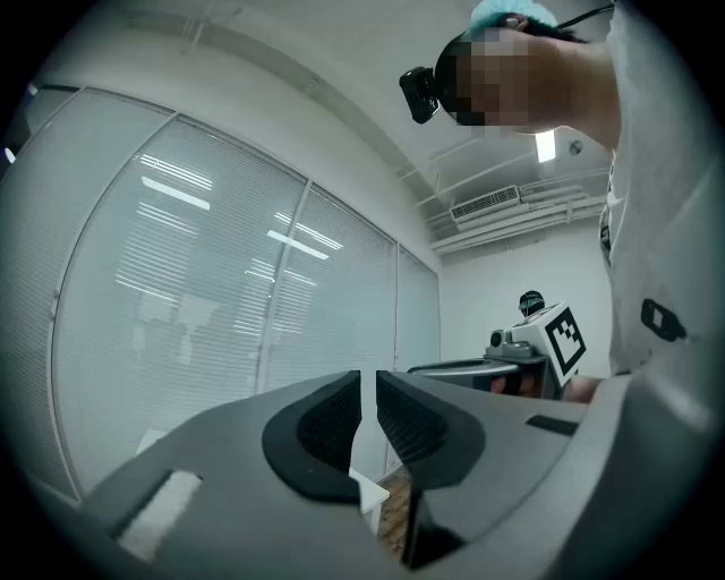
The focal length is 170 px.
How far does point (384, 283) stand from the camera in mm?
1531

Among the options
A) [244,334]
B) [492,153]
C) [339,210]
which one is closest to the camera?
[244,334]

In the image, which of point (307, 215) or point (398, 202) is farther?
point (398, 202)

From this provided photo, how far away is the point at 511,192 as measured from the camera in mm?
1417

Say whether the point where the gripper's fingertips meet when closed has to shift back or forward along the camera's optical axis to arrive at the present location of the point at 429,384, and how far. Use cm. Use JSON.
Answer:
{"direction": "back", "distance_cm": 3.7}

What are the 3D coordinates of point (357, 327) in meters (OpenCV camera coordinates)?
(-0.043, 0.279, 1.222)

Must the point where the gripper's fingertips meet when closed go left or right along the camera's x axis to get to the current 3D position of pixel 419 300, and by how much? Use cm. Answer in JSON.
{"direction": "right", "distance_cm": 64.6}

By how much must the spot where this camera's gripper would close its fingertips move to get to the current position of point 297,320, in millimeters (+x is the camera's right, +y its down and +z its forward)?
(-384, 120, 822)

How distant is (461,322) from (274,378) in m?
2.243

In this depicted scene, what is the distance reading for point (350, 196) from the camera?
1.391 metres

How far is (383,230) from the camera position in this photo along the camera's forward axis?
64.19 inches

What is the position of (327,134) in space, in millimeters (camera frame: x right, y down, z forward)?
(-348, -1539, 1326)

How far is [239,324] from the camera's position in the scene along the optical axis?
2.378 ft

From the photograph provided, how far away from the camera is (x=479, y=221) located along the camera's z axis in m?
1.841

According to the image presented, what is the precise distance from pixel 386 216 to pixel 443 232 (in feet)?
4.560

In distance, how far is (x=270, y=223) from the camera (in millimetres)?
906

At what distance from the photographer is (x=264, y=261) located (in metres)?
0.862

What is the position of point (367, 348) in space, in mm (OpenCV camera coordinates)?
(33, 446, 1254)

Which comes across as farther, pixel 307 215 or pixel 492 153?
pixel 492 153

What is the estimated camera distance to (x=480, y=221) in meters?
1.831

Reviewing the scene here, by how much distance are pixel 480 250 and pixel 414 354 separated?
188.7cm

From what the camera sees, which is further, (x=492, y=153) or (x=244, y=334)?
(x=492, y=153)

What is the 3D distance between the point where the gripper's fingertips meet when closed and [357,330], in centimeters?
113.5

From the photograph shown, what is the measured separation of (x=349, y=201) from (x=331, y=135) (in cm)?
81.7

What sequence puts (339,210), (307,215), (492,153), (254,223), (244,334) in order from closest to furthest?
(244,334) < (254,223) < (307,215) < (339,210) < (492,153)

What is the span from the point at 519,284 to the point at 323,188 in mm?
2539

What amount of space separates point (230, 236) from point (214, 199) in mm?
233
